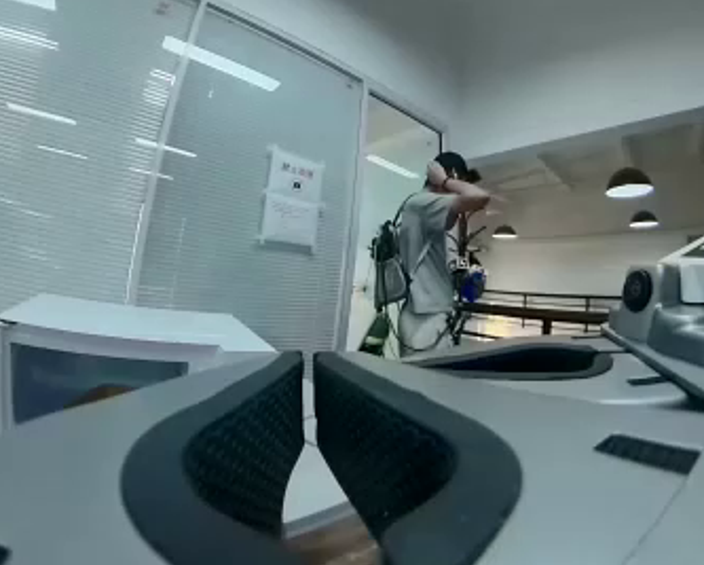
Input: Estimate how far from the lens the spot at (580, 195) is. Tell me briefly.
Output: About 3.7m.
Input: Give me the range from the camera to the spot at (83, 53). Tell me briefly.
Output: It's roughly 0.8m from the lens.
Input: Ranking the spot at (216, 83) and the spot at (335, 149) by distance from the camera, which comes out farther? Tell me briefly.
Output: Looks like the spot at (335, 149).
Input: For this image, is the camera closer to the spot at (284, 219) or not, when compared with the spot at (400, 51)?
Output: Yes
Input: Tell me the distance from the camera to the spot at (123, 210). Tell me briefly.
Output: Somewhere near 1.0m.
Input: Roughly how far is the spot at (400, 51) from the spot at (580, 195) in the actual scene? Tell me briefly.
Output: Roughly 3.2m.
